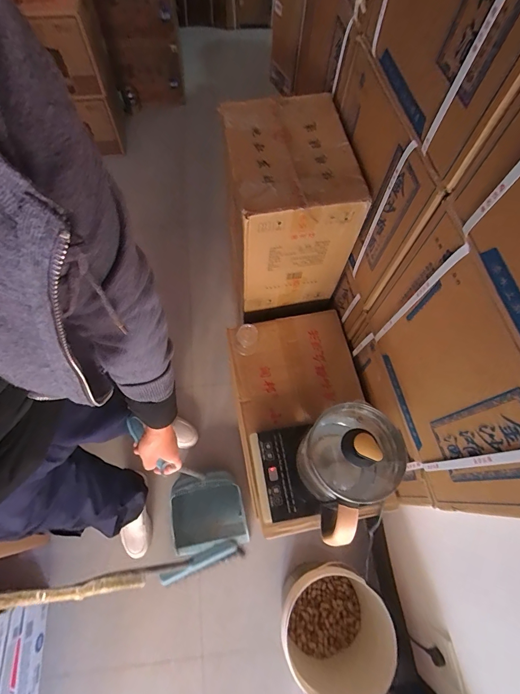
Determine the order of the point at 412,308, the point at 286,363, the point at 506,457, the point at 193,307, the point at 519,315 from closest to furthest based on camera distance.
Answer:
the point at 519,315
the point at 506,457
the point at 412,308
the point at 286,363
the point at 193,307

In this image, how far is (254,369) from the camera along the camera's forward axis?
0.814m

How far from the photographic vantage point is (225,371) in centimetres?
132.2

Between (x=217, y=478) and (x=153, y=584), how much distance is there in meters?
0.361

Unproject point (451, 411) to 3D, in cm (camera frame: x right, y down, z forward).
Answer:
(27.4, 9.2, 50.8)

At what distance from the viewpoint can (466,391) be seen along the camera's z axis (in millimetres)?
476

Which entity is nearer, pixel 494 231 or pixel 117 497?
pixel 494 231

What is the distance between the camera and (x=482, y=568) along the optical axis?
27.35 inches

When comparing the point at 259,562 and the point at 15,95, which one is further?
the point at 259,562

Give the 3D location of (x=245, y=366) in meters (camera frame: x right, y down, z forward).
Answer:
(-0.035, 0.046, 0.820)

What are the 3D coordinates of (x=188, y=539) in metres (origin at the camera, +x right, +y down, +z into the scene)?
(-0.227, 0.605, 1.091)

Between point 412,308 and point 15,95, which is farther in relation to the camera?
point 412,308

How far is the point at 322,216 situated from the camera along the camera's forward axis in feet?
1.990

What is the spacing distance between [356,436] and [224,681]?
942 mm

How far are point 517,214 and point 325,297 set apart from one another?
544mm

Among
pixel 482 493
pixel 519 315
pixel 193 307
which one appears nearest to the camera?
pixel 519 315

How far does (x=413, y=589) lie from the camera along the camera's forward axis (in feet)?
2.728

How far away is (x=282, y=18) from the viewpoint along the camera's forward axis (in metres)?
0.921

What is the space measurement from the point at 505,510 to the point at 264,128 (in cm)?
72.9

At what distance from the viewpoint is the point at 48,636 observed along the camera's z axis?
0.997m

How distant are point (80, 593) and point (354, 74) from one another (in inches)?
39.95

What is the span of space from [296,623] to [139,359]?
3.379 feet

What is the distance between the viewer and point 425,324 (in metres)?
0.547
